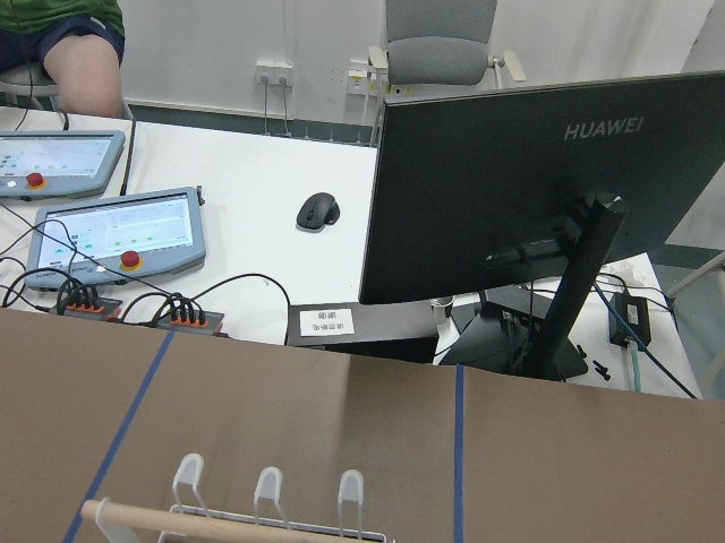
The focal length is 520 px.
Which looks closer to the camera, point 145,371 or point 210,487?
point 210,487

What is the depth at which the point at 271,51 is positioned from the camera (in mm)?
2392

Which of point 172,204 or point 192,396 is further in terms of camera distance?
point 172,204

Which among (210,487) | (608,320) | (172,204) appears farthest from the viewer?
(172,204)

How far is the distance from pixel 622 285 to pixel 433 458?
566 mm

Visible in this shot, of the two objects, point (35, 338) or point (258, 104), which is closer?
point (35, 338)

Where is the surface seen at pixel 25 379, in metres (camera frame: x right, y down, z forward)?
(-0.428, 0.139, 0.660)

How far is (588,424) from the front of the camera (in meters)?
0.660

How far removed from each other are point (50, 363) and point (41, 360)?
1.5cm

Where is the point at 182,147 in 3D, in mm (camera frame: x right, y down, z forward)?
(-425, -288, 1232)

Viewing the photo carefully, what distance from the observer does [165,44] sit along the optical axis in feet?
7.960

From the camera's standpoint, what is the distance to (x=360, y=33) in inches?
90.59

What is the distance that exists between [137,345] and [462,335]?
18.85 inches

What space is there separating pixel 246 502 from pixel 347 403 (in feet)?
0.542

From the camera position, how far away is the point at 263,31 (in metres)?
2.334

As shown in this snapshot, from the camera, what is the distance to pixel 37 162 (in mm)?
1115

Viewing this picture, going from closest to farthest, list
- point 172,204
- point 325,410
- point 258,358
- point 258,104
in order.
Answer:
1. point 325,410
2. point 258,358
3. point 172,204
4. point 258,104

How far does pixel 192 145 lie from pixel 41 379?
2.379 ft

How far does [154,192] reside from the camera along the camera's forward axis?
1.054m

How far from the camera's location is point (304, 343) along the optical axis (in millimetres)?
770

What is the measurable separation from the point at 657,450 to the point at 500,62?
1833 mm

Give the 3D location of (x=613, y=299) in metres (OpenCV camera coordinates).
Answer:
(0.444, 0.053, 0.933)

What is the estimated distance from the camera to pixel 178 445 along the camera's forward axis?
2.005ft
